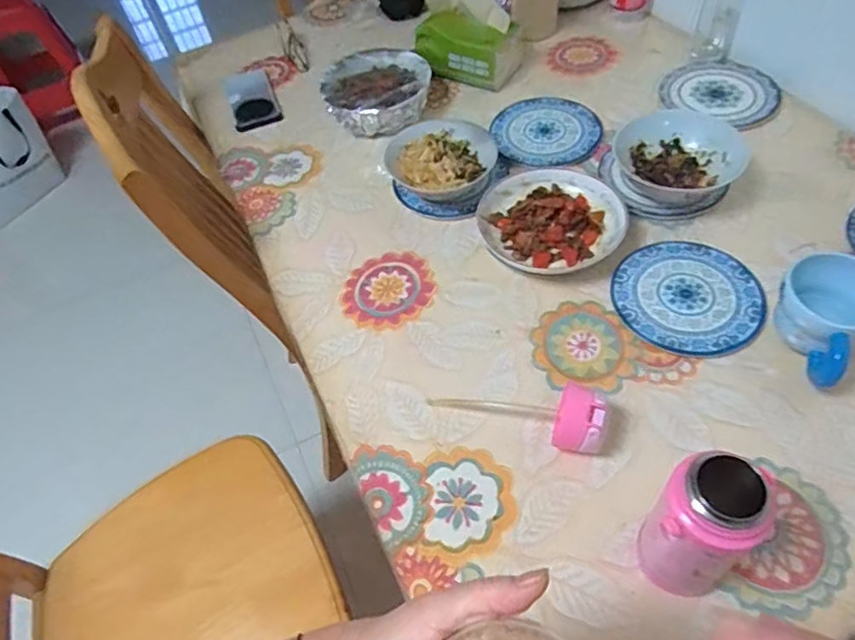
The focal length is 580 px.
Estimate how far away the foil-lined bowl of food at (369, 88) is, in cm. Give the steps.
Opposite edges: (320, 91), (429, 91)
Real size: about 17.7 cm
Size in the image = 429 - 320 = 109 px
Depth = focal length * real size / size in the image = 580 * 17.7 / 109 = 94.2 cm
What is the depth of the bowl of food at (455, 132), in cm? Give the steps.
Opposite edges: (383, 159), (498, 159)
Real size: about 16.1 cm
Size in the image = 498 - 383 = 115 px
Depth = focal length * real size / size in the image = 580 * 16.1 / 115 = 81.2 cm
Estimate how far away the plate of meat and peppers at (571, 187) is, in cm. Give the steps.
Opposite edges: (477, 221), (629, 221)
Real size: about 19.6 cm
Size in the image = 629 - 477 = 152 px
Depth = focal length * real size / size in the image = 580 * 19.6 / 152 = 74.8 cm
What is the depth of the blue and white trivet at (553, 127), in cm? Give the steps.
Opposite edges: (490, 133), (603, 126)
Real size: about 17.2 cm
Size in the image = sqrt((603 - 490)^2 + (133 - 126)^2) = 113 px
Depth = focal length * real size / size in the image = 580 * 17.2 / 113 = 88.3 cm
